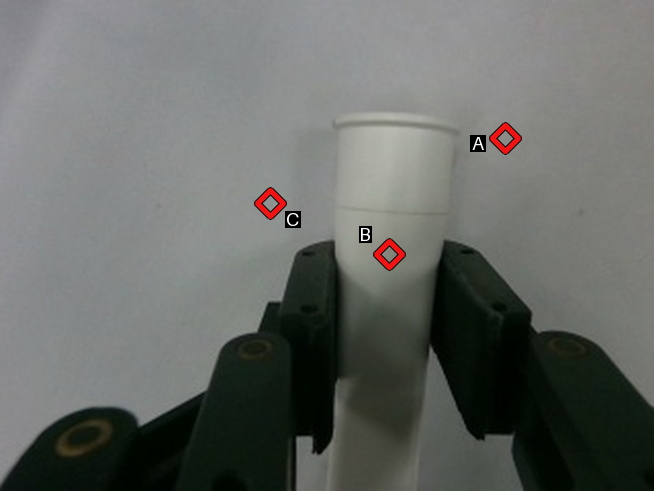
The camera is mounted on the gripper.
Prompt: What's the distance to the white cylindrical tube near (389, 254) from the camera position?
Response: approximately 7.6 cm

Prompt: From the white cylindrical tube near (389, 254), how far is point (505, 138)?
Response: approximately 5.1 cm

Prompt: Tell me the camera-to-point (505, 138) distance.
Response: approximately 10.4 cm

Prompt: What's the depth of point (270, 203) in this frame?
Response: approximately 11.1 cm

